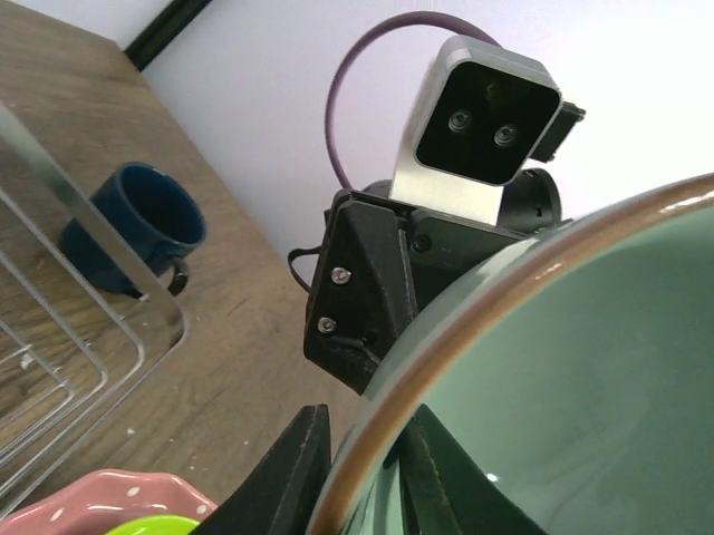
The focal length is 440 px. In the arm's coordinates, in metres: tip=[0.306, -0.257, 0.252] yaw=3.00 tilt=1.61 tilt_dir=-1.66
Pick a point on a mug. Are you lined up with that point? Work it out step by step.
Mug: pixel (135, 229)
Spot straight below the gripper: below the picture
Error right in the picture ≈ -0.091 m
Error up in the picture ≈ 0.253 m
Picture right, in the arm's axes = (cos(yaw), sin(yaw)) = (cos(3.00), sin(3.00)) = (-0.990, 0.141)
Picture up, in the arm's axes = (-sin(yaw), cos(yaw)) = (-0.141, -0.990)
Move = error right × picture right + error up × picture up = -0.091 × (-0.990, 0.141) + 0.253 × (-0.141, -0.990) = (0.054, -0.263) m
Goal = tip + move = (0.306, -0.257) + (0.054, -0.263) = (0.360, -0.520) m
Length of the move = √(0.054² + (-0.263)²) = 0.268 m
Lined up (within 0.02 m)? 0.268 ≥ 0.02, so no
